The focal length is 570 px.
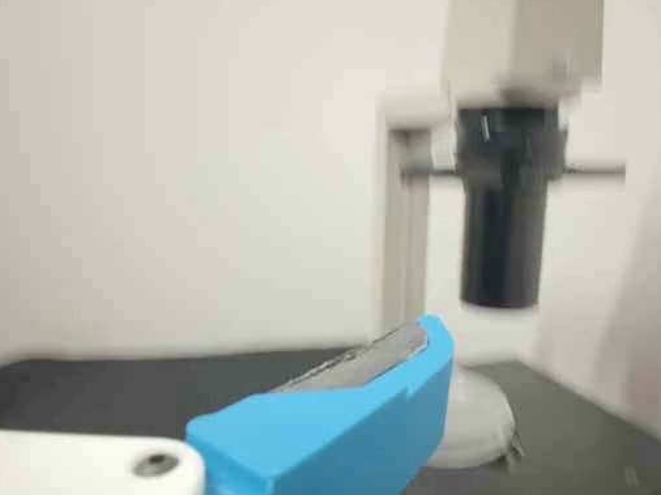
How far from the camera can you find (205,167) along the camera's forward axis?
92.9cm

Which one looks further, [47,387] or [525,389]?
[47,387]

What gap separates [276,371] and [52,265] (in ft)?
1.406

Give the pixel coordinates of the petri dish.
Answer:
(476, 421)

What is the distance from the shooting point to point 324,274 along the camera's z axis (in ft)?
3.096

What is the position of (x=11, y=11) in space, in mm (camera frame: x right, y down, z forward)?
(-486, -361, 911)

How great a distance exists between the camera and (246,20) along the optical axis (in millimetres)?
873

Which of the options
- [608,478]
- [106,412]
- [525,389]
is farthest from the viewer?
[106,412]

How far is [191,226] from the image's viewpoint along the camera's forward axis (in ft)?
3.133

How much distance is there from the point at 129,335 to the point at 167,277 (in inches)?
5.16

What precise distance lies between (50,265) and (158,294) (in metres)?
0.190

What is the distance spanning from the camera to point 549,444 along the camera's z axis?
31.8cm

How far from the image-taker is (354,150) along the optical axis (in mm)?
886

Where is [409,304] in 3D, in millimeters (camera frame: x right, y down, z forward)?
(68, 49, 481)

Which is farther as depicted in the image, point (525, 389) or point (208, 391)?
point (208, 391)

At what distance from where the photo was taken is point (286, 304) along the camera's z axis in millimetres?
966

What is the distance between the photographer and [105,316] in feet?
3.328

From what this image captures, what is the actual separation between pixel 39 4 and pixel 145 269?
43.3 cm
